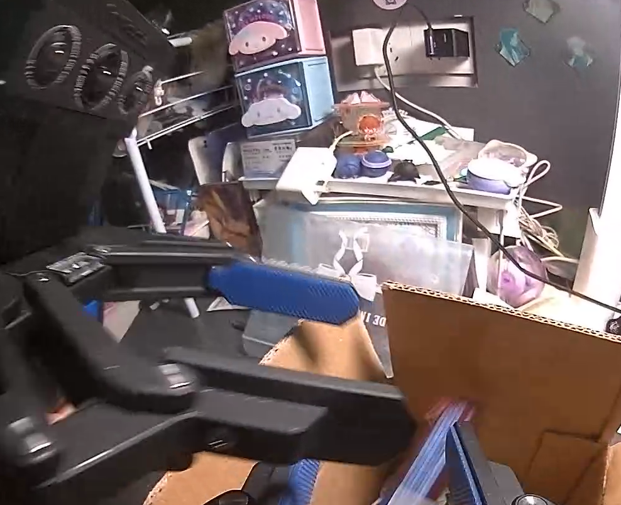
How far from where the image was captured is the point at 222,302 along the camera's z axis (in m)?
0.538

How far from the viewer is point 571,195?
419 mm

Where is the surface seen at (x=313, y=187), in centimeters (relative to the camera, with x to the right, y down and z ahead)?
(0.2, -6.8, 40.1)

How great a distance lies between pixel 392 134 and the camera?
0.450 metres

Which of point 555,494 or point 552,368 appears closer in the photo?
point 552,368

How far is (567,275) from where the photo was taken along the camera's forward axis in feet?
1.234

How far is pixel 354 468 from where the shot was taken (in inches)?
7.89

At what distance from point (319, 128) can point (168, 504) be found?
42.2 centimetres

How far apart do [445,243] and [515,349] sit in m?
0.206

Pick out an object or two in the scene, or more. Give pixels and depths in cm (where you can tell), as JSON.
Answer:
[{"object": "box", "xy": [516, 356], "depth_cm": 15.2}, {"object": "packet", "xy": [416, 488]}]

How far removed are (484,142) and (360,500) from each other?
44.2cm

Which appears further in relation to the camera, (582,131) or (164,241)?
(582,131)

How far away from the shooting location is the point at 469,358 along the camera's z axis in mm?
169

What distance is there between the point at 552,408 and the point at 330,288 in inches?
4.92

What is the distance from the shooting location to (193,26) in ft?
1.738

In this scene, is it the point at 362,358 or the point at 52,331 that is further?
the point at 362,358

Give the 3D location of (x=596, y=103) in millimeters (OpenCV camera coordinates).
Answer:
(328, -205, 354)

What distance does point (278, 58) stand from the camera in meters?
0.410
